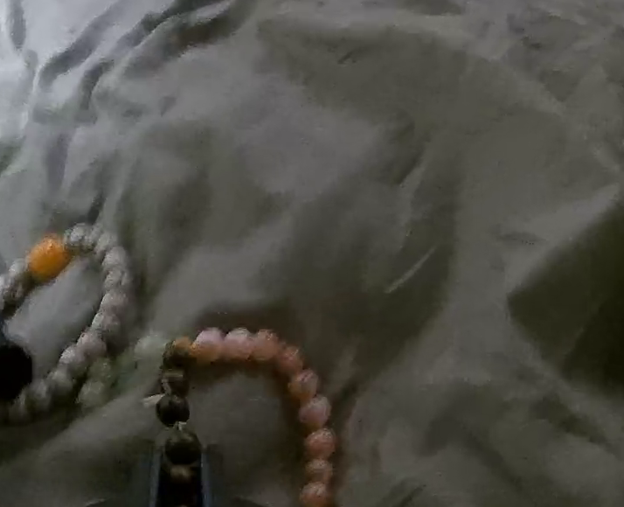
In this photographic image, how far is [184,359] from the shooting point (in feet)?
0.442

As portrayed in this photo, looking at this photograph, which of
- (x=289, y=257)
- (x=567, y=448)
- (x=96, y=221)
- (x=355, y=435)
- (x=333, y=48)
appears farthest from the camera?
(x=333, y=48)

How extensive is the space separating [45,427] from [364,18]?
0.227 m

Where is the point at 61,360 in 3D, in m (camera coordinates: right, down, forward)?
(-0.069, 0.029, 0.136)

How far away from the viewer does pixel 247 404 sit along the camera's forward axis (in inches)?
5.28

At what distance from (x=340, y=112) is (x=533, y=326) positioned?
0.119m

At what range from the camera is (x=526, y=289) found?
0.133m

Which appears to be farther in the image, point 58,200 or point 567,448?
point 58,200

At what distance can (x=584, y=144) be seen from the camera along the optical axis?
16.0 centimetres

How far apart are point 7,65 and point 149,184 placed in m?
0.187

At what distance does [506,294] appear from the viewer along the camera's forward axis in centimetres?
13.4

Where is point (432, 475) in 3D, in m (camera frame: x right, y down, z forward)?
(0.031, 0.052, 0.121)

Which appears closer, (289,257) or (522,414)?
(522,414)

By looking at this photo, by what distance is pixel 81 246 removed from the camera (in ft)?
0.553

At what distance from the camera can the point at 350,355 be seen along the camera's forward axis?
0.153 meters

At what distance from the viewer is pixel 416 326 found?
6.34 inches

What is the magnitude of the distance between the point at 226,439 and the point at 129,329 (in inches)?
1.75

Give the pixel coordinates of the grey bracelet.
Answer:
[94, 310]
